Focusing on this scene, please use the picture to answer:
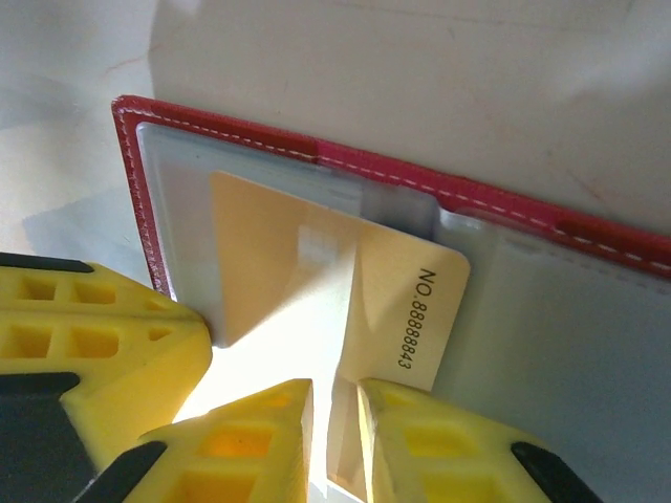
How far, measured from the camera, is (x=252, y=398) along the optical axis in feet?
0.258

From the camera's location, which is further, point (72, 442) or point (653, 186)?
point (72, 442)

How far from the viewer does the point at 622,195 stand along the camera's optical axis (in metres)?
0.055

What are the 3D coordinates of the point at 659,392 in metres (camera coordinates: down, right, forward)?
(0.021, 0.049, 0.061)

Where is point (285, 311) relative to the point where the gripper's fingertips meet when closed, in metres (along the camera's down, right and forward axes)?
(-0.020, -0.012, 0.002)

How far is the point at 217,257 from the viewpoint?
0.101m

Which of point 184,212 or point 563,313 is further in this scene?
point 184,212

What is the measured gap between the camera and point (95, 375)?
0.279ft

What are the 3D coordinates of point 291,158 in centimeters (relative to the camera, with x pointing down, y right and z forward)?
(-1.9, -0.8, 8.3)

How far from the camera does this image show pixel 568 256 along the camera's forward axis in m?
0.060

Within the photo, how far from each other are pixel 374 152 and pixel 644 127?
0.129 feet

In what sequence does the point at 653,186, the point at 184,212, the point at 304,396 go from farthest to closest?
the point at 184,212
the point at 304,396
the point at 653,186

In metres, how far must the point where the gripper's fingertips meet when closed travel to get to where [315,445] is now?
0.029

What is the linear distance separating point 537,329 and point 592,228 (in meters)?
0.019

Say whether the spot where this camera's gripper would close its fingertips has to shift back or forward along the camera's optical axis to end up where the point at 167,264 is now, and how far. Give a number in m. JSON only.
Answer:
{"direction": "forward", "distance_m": 0.024}

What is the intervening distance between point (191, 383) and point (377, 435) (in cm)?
6.3

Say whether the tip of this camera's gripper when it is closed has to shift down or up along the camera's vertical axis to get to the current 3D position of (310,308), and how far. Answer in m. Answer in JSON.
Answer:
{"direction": "up", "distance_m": 0.021}

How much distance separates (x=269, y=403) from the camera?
0.256 ft

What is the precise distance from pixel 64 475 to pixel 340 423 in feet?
0.202

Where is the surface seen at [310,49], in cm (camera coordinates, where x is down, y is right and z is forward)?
(-3.6, -0.4, 7.3)

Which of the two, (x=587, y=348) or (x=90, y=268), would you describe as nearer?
(x=587, y=348)

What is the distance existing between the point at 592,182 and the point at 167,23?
0.090 metres

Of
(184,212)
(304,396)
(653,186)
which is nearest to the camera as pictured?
(653,186)

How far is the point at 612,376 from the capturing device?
6.4 centimetres

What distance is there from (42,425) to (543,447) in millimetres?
91

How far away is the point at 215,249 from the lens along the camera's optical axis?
10.1 cm

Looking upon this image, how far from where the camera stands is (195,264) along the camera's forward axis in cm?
10.8
